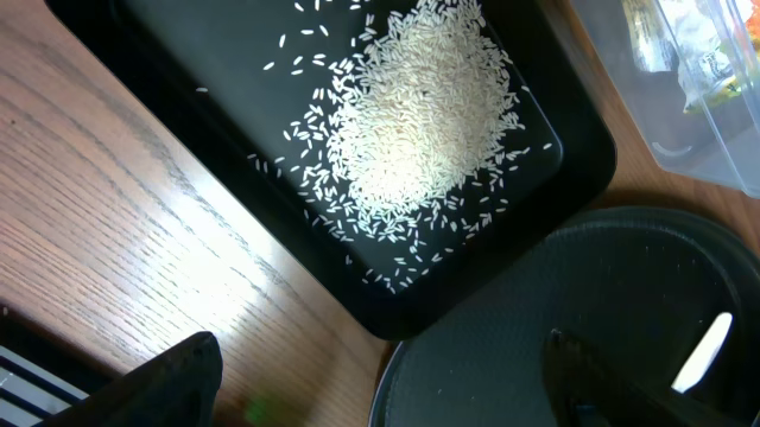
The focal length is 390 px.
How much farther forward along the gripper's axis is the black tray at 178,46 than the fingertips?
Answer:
Looking down the gripper's axis, the fingertips are behind the black tray at 178,46 by 164 millimeters.
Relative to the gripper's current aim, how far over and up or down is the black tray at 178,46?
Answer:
Aiming the tool tip at the black tray at 178,46 without moving forward requires 116 millimeters left and 62 millimeters up.
